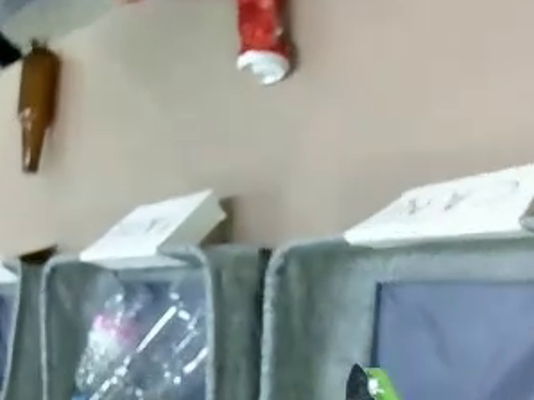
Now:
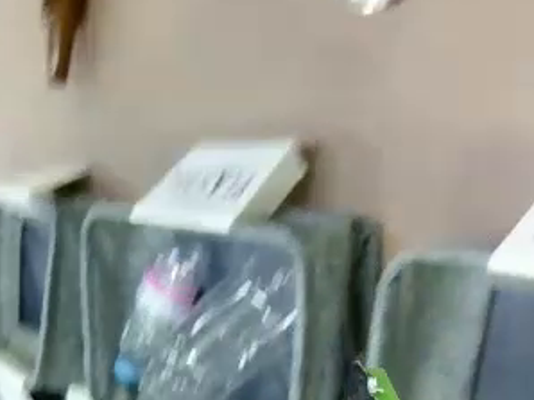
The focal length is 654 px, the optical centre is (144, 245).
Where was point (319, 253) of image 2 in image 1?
[227, 265]
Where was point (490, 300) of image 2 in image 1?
[377, 291]
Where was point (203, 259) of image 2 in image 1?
[144, 299]
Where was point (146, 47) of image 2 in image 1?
[102, 135]
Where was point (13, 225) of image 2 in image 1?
out of view
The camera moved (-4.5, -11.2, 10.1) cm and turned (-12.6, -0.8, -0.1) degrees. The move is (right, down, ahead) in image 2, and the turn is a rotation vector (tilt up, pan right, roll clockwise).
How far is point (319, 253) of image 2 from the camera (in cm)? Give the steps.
In image 1: (227, 265)
Lens distortion: small
Corrected for the turn = (227, 265) rotated by (12.6, 0.8, 0.1) degrees = (238, 120)
Disparity in y = 120 − 253 = -133 px
Pixels from centre = 120 − 245 = -125 px
Depth = (focal length × move down − pixels from centre × move ahead) ÷ disparity = (654 × (-11.2) − (-125) × 10.1) ÷ (-133) = (-7324.8 − (-1262.5)) ÷ (-133) = -6062.3 ÷ (-133) = 45.6 cm
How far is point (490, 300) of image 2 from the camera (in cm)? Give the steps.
In image 1: (377, 291)
Lens distortion: too large to triangulate
Depth by eye ≈ 41.1 cm
